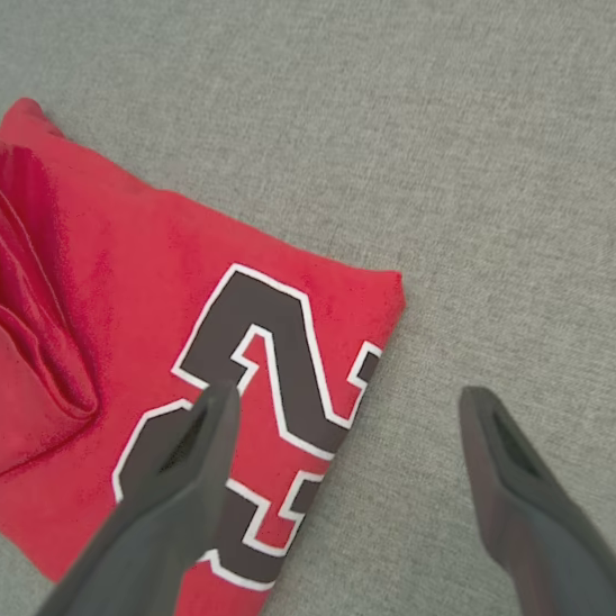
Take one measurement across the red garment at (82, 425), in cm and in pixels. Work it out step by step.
Physical span ≈ 15.1 cm
Opposite edges: (24, 550), (189, 201)
Span in the image = √((189 − 24)² + (550 − 201)²) = 386 px
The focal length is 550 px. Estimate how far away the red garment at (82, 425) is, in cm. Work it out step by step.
Depth = focal length × physical span / span in the image = 550 × 15.1 / 386 = 21.5 cm
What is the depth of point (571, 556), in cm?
6.9
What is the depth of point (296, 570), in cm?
19.8
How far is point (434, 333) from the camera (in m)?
0.19
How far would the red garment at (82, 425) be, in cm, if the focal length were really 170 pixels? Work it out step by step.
Depth = focal length × physical span / span in the image = 170 × 15.1 / 386 = 6.7 cm
